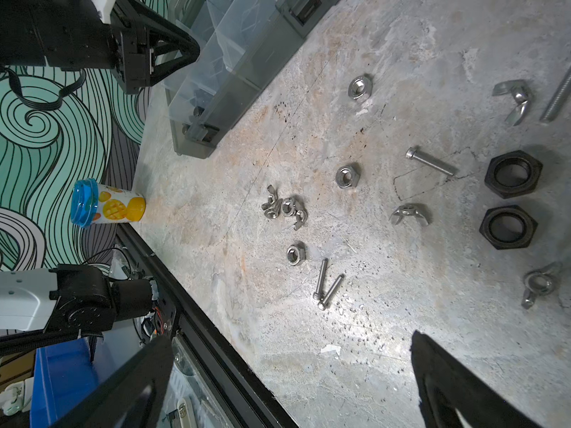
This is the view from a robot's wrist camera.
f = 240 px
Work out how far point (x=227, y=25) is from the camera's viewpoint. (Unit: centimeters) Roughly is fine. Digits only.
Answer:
29
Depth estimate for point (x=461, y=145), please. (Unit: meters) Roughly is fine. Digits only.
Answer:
0.17
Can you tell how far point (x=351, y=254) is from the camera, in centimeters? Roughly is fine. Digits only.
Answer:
22
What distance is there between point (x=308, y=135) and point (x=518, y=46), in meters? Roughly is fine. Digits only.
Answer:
0.16
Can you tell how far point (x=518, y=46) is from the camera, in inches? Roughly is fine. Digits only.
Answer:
6
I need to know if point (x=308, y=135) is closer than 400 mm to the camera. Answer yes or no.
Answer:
Yes.
